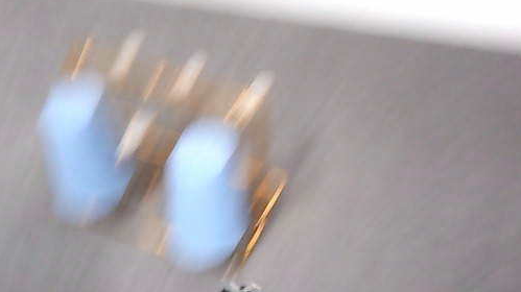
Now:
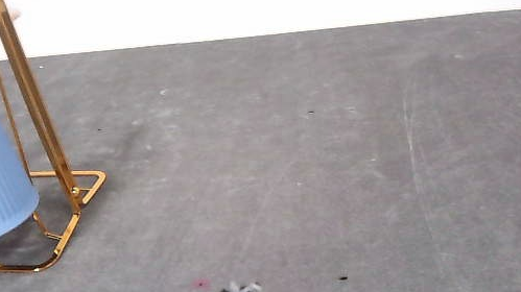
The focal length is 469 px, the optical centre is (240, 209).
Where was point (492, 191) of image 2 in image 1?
out of view
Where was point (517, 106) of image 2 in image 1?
out of view
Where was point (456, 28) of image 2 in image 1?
out of view
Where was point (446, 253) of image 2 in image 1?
out of view
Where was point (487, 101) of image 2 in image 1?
out of view
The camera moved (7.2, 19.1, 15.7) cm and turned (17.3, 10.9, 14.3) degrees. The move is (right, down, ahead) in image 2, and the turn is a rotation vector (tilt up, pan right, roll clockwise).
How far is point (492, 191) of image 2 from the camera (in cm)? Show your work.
Same point in image 1: out of view, so can't triangulate
Estimated depth ≈ 34.5 cm
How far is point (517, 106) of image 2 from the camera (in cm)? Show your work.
Same point in image 1: out of view, so can't triangulate
Estimated depth ≈ 44.6 cm
